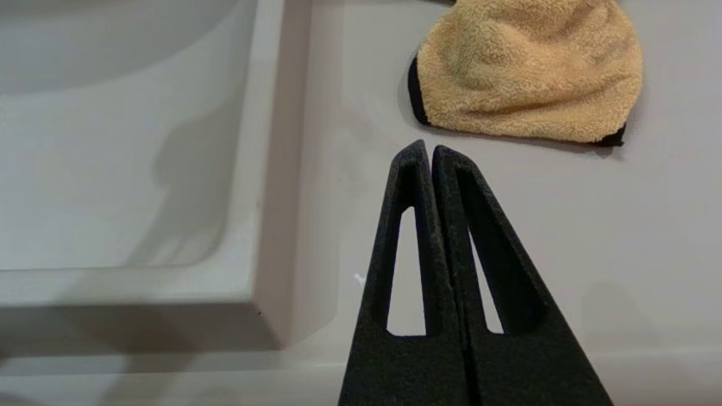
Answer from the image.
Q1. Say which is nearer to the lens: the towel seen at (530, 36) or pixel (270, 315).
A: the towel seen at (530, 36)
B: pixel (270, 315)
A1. B

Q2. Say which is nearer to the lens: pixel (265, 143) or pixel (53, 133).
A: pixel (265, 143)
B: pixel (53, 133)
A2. A

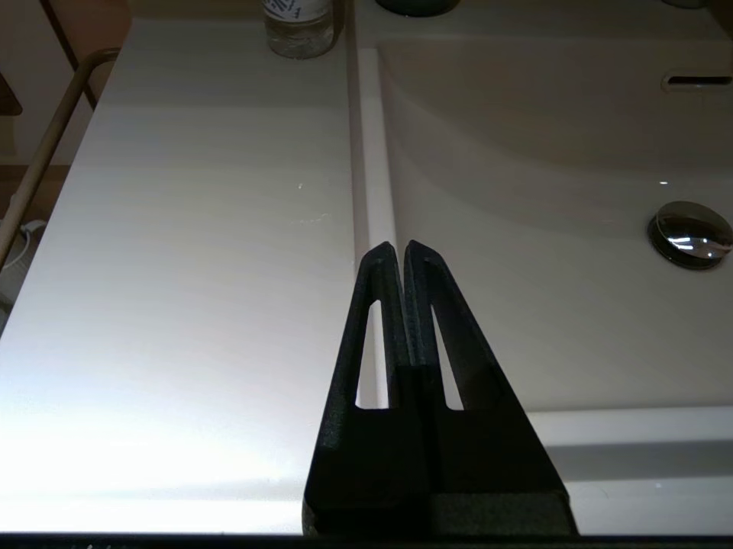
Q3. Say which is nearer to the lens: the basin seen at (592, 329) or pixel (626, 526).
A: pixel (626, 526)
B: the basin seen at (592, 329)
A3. A

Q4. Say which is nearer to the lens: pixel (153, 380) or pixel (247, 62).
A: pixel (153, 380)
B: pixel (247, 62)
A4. A

